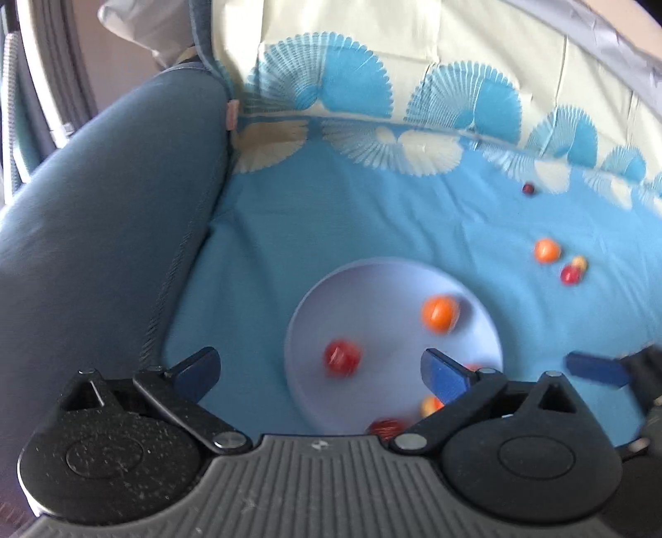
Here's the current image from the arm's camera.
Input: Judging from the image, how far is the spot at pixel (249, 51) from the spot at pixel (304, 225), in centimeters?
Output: roughly 33.8 cm
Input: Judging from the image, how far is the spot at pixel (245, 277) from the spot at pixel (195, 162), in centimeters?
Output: roughly 16.6 cm
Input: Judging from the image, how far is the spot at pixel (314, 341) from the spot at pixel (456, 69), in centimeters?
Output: roughly 53.8 cm
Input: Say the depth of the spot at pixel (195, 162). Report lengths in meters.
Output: roughly 0.347 m
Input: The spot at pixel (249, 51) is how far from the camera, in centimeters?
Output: roughly 41.3 cm
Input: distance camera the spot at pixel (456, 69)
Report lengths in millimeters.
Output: roughly 437 mm
